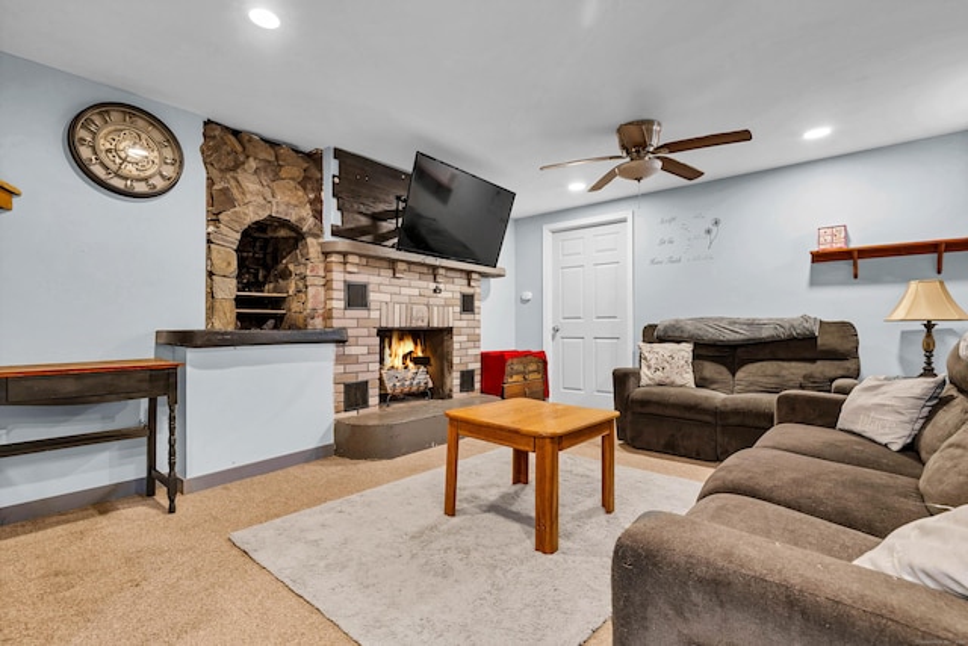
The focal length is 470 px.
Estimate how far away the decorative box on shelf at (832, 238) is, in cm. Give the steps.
Opposite edges: (817, 237), (848, 237)
True size: about 24.2 cm
Size in pixels = 848 - 817 = 31 px
Distance from the camera = focal length * true size / size in pixels = 470 * 24.2 / 31 = 366.9 cm
